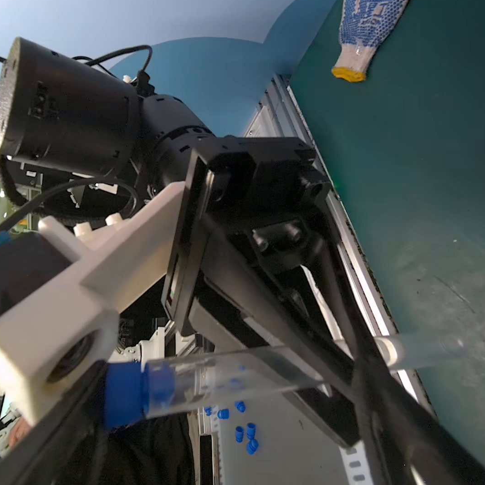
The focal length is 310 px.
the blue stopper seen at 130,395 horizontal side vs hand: Left.
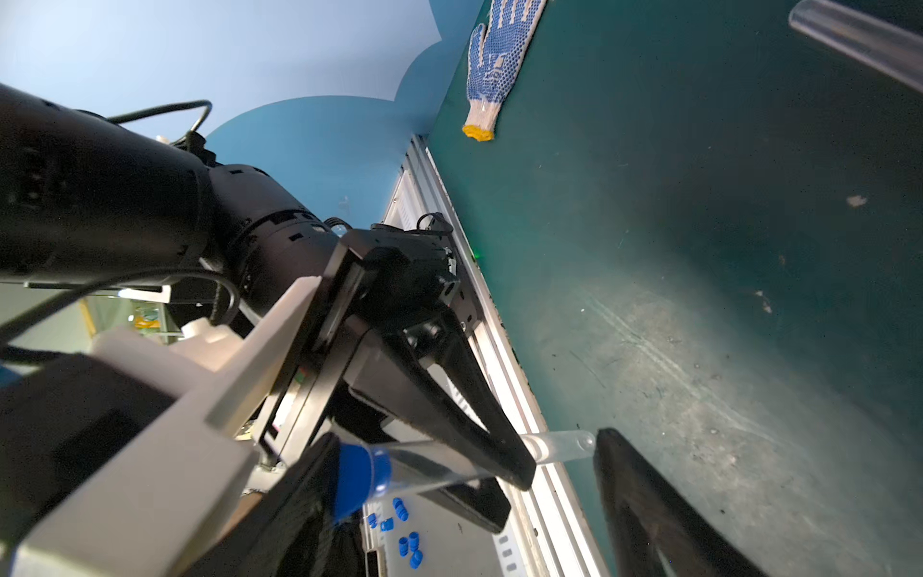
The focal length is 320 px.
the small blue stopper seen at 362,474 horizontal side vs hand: Left.
